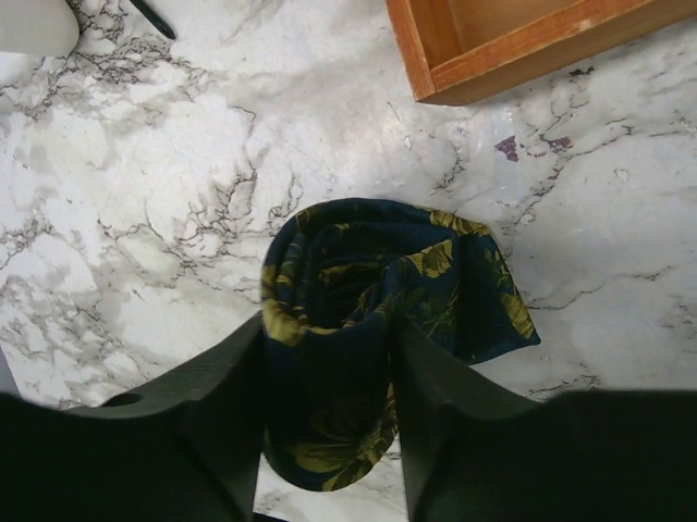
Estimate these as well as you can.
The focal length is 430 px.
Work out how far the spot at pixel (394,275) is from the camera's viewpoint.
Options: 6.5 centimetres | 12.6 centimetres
12.6 centimetres
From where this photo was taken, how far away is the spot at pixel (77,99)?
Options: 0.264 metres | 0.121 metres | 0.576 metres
0.264 metres
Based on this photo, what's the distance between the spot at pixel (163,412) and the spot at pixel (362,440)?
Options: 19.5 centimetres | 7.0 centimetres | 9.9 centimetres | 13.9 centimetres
7.0 centimetres
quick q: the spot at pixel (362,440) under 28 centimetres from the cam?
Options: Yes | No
Yes
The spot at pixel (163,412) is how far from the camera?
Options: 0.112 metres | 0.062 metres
0.062 metres
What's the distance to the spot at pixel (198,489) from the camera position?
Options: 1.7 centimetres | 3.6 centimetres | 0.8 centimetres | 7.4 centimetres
7.4 centimetres
